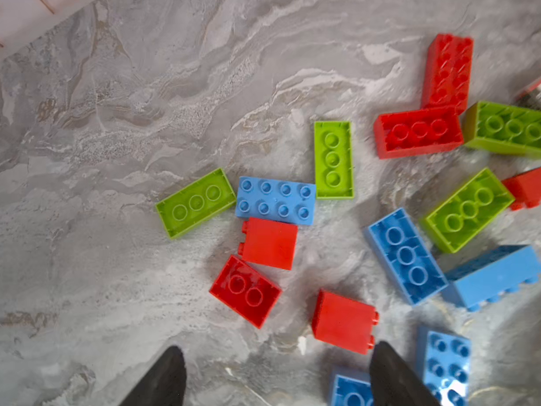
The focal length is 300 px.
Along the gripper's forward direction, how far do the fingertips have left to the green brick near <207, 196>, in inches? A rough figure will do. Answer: Still 6 in.
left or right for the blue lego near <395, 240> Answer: Right for the blue lego near <395, 240>.
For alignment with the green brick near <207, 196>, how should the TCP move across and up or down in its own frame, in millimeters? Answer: You'd move 56 mm to the left and 29 mm down.
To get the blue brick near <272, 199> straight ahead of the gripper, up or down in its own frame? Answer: In the gripper's frame, the vertical direction toward the blue brick near <272, 199> is down.
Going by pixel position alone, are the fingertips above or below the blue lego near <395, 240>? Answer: In the picture, the fingertips are below the blue lego near <395, 240>.
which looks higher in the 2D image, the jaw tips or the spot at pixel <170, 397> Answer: In the 2D image, the jaw tips appear higher than the spot at pixel <170, 397>.
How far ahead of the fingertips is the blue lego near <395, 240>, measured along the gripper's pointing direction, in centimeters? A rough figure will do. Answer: Roughly 13 cm ahead of the tips.
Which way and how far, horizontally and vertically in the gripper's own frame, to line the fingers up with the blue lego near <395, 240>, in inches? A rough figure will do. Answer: The sideways and vertical offset from the gripper's axis to the blue lego near <395, 240> is 4 in to the right and 2 in down.
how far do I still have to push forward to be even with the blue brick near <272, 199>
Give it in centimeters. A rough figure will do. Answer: Still 15 cm.
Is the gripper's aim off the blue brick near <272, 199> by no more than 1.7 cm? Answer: no
